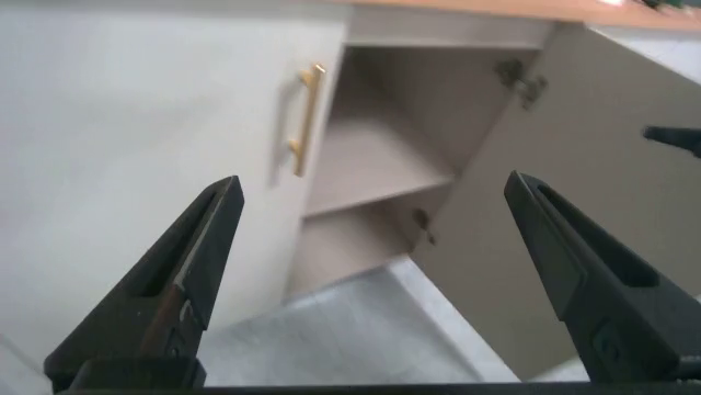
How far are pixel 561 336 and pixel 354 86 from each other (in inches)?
26.86

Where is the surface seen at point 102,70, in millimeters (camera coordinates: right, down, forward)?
(-182, -95, 258)

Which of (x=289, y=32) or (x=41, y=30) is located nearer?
(x=41, y=30)

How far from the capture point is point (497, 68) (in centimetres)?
61.1

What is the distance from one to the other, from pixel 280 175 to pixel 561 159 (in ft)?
1.447

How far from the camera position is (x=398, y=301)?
0.969 m

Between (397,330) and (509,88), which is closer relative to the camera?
(509,88)

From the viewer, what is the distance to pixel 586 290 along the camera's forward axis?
0.270 ft

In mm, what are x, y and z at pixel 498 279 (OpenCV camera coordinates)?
(309, 163, 732)

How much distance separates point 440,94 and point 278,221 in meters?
0.439

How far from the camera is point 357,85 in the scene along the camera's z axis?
0.865 meters

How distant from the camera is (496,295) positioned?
2.452ft

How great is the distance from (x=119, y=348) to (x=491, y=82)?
68.1 cm

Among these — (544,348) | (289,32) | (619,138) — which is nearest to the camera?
(289,32)

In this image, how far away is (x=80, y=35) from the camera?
0.234 meters

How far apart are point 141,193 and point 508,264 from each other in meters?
0.644

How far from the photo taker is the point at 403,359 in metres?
0.882

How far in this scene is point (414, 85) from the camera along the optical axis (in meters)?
0.797

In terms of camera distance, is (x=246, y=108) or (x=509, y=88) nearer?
(x=246, y=108)

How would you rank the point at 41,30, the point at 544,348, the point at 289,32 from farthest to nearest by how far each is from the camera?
the point at 544,348
the point at 289,32
the point at 41,30

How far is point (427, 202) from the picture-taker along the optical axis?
836mm

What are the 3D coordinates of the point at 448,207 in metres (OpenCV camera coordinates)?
(0.216, 0.017, 0.779)

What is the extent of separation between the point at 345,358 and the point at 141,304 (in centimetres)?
84.1
